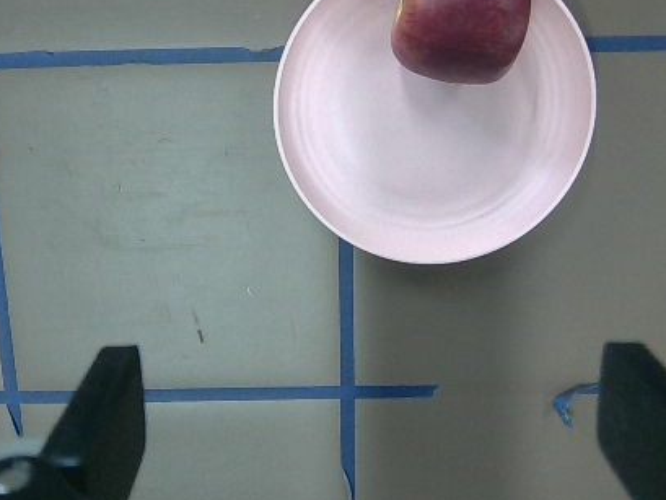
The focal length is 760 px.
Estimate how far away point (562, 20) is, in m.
0.458
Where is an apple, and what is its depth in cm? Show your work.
Location: (463, 15)
Endpoints: (400, 2), (526, 32)
Size in the image = sqrt((526 - 400)**2 + (32 - 2)**2) = 130 px
Physical size ~ 7.0 cm
Distance = focal length * physical size / size in the image = 760 * 7.0 / 130 = 40.9 cm
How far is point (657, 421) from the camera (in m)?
0.120
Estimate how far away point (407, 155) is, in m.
0.495
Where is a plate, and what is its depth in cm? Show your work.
Location: (416, 166)
Endpoints: (274, 103), (595, 103)
Size in the image = 595 - 274 = 321 px
Physical size ~ 19.7 cm
Distance = focal length * physical size / size in the image = 760 * 19.7 / 321 = 46.6 cm
